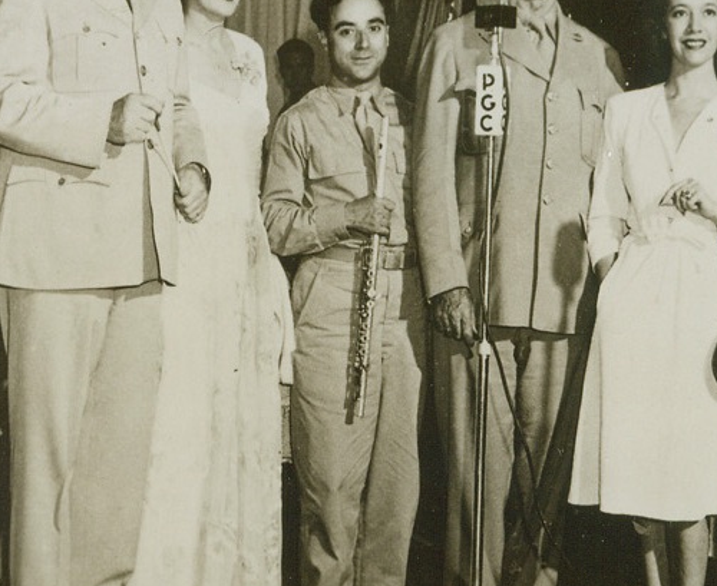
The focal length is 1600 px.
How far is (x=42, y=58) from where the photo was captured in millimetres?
3531

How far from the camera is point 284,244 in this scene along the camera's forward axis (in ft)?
13.9

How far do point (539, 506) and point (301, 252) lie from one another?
902mm

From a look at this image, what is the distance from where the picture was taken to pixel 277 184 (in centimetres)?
429

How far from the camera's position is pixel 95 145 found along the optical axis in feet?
11.5

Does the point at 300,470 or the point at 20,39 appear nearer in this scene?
the point at 20,39

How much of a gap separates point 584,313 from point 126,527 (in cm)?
136

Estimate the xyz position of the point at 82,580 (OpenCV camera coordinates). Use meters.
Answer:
(-0.63, 0.66, 3.68)

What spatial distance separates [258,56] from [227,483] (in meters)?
1.13

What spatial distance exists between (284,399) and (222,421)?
54 centimetres

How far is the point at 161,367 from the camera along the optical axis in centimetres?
381

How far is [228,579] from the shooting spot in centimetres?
416

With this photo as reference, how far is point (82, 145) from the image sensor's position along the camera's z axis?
348 centimetres

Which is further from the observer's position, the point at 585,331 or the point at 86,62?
the point at 585,331

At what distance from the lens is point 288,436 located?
477cm

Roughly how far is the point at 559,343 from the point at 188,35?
49.4 inches

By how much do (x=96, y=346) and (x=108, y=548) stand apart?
46 centimetres

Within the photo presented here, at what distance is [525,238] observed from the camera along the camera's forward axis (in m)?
4.17

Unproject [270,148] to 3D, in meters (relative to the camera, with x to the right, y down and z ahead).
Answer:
(-0.24, -0.40, 4.34)

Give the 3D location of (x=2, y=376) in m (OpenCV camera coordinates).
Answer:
(-0.96, 0.22, 4.28)

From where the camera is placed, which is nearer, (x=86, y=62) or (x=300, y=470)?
(x=86, y=62)
